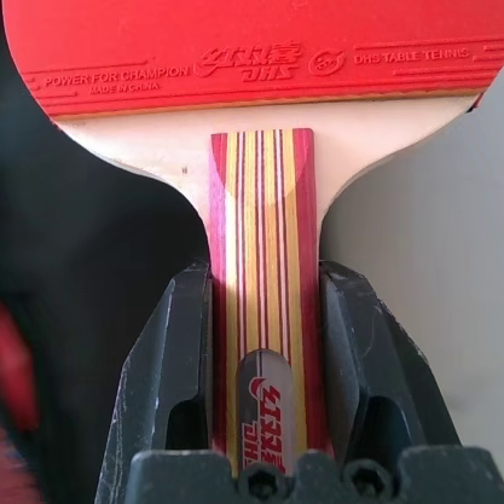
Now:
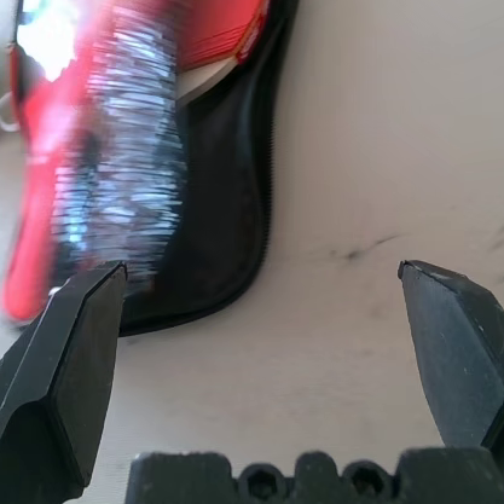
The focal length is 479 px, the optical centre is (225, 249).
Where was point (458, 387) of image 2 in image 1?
on the gripper
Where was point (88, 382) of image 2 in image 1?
on the gripper
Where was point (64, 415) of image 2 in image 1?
on the gripper
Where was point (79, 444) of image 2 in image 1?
on the gripper
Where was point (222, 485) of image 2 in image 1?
on the gripper
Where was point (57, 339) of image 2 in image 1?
on the gripper
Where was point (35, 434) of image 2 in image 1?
on the gripper
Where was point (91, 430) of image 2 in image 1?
on the gripper
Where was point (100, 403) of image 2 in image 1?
on the gripper
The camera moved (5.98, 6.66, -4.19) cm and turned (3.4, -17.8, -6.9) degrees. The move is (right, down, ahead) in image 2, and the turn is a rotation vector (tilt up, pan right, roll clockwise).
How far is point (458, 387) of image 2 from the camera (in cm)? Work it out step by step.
In image 1: it moves with the camera, so can't triangulate
Estimated depth ≈ 8.9 cm
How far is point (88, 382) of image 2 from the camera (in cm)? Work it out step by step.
In image 1: it moves with the camera, so can't triangulate
Estimated depth ≈ 9.5 cm
